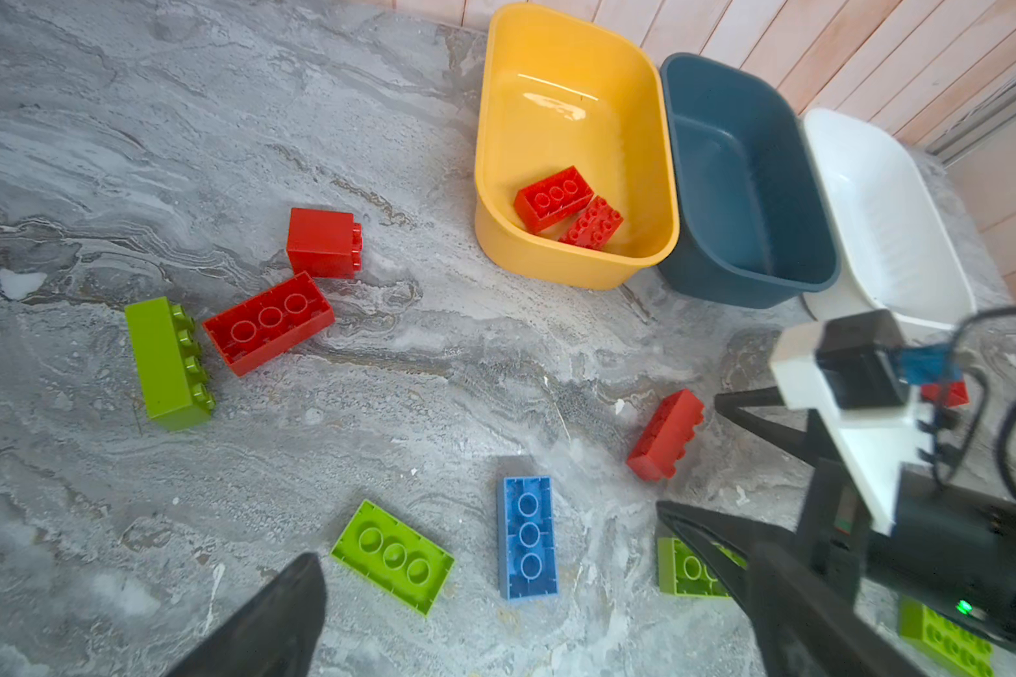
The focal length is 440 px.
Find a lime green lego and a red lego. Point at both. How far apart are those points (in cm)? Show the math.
Lime green lego: at (178, 396), depth ≈ 23.0 cm
Red lego: at (269, 323), depth ≈ 27.6 cm
Offset across the image ≈ 4.1 cm
Depth offset = 27.6 − 23.0 = 4.6 cm
Straight-line distance = √(offset across the image² + depth offset²) = √(4.1² + 4.6²) = 6.2 cm
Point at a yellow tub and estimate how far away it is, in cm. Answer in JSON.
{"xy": [572, 107], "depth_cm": 45.0}
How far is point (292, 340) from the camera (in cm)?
27.4
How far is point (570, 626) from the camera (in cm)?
27.3
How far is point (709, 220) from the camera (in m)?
0.45
